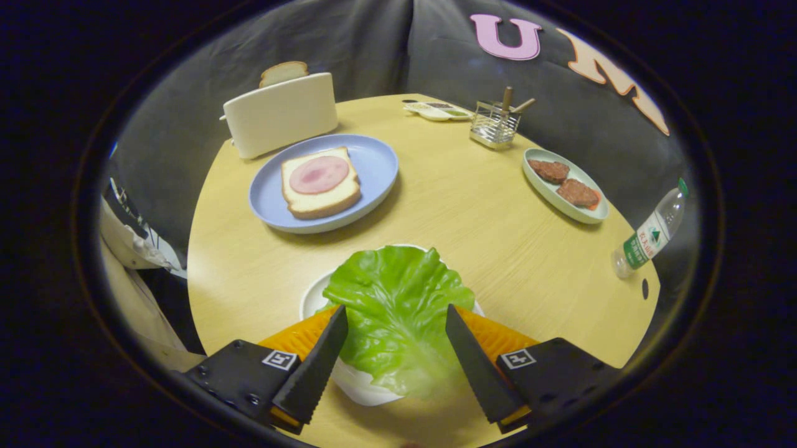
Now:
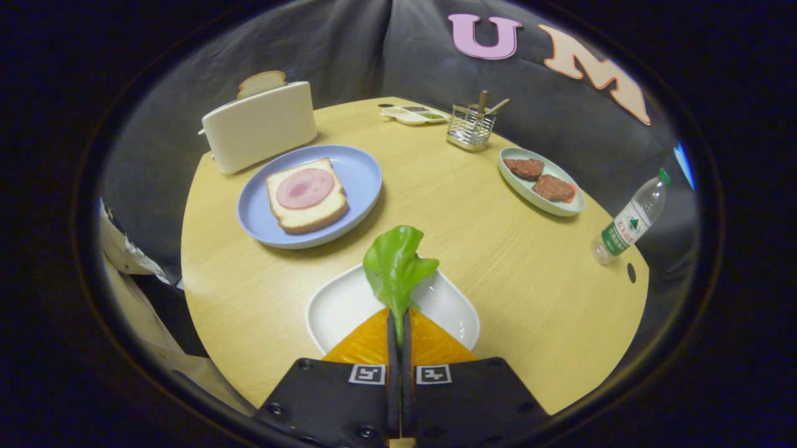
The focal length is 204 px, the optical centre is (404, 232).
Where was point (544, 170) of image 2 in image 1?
[569, 174]
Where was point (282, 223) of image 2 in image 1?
[292, 207]
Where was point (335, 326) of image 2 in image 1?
hidden
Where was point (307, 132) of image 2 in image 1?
[328, 122]
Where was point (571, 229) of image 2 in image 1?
[593, 237]
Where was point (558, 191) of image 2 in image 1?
[583, 197]
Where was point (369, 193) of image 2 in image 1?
[383, 183]
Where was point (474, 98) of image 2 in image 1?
[498, 95]
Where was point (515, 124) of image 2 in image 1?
[540, 125]
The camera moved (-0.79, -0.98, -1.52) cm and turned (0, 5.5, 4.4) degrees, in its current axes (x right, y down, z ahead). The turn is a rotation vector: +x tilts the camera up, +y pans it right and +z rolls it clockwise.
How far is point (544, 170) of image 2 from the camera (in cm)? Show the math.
In image 1: (569, 174)
Lens distortion: too large to triangulate
Estimated depth ≈ 36.7 cm
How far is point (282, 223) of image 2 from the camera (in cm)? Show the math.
In image 1: (292, 207)
Lens distortion: too large to triangulate
Estimated depth ≈ 21.4 cm
